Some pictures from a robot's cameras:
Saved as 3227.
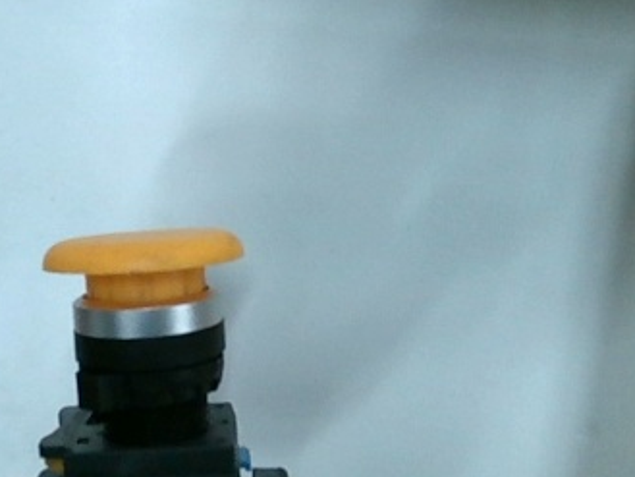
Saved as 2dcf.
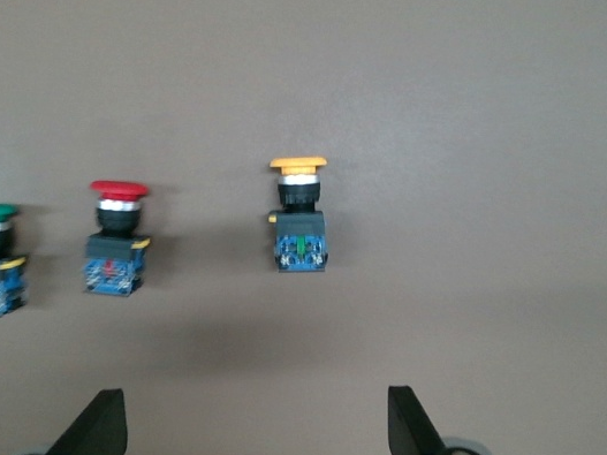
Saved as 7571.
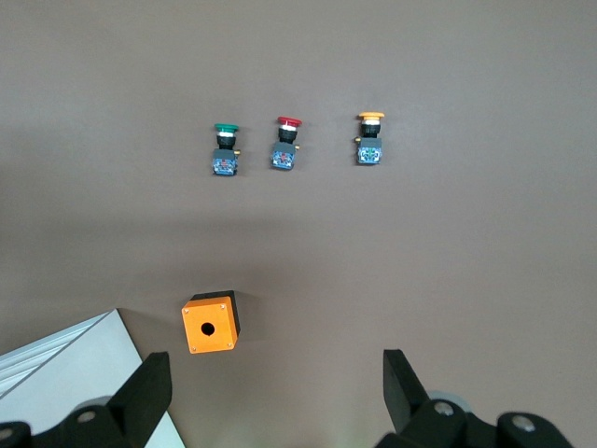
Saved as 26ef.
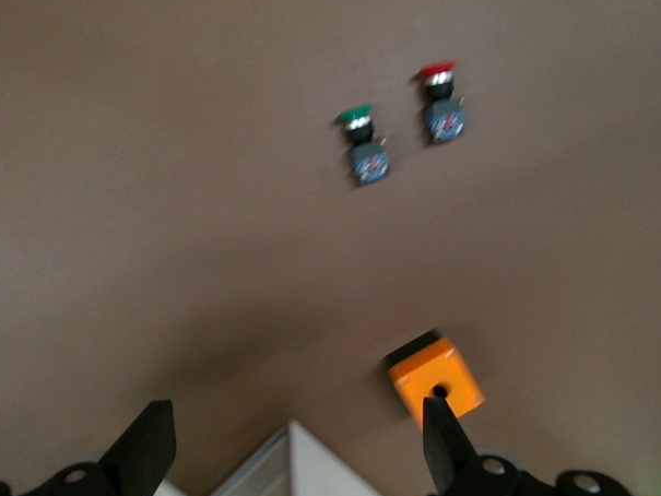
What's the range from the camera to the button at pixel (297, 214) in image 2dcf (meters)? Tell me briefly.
0.308 meters, roughly.
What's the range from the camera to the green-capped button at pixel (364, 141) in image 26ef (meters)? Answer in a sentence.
It's about 0.457 meters away.
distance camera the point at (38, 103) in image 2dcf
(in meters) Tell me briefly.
Looks like 0.320 meters.
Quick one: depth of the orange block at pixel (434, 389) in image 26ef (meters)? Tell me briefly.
0.476 meters or so.
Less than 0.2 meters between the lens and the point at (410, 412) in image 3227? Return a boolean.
False
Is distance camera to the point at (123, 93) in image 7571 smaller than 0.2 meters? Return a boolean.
False
